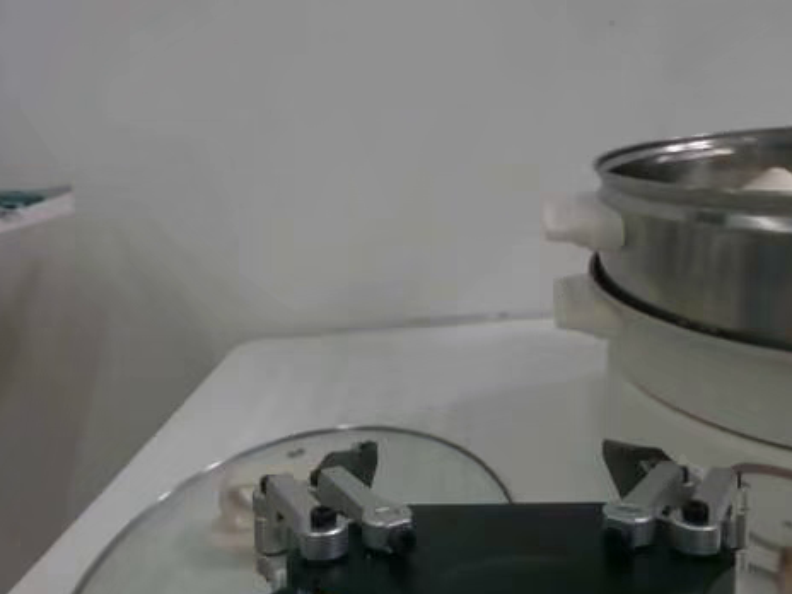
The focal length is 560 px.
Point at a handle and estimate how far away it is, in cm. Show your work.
Pixel: (581, 221)
Edges: (543, 221), (622, 221)
Apparent size = 622 - 543 = 79 px
Physical size ~ 4.7 cm
Distance from the camera = focal length * physical size / apparent size = 560 * 4.7 / 79 = 33.3 cm
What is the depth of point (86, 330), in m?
0.713
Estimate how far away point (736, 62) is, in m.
0.591
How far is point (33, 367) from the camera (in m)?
0.731
